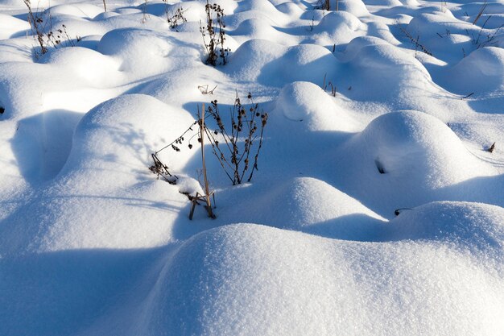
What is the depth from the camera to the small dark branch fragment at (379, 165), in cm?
211.1
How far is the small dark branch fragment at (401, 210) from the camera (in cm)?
186.2
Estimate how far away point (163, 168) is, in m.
2.09
